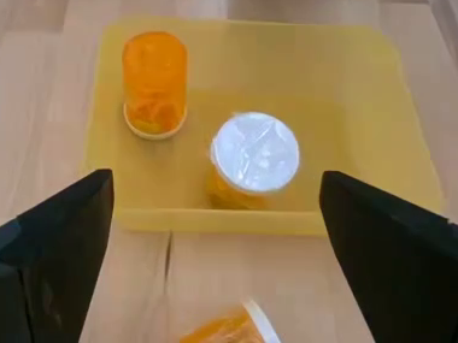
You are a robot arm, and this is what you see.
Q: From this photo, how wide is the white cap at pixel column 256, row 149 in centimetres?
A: Approx. 4.5 cm
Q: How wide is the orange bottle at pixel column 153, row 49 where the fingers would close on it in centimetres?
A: Approx. 3.8 cm
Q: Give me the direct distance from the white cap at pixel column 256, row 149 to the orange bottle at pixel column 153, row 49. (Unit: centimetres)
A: Approx. 8.6 cm
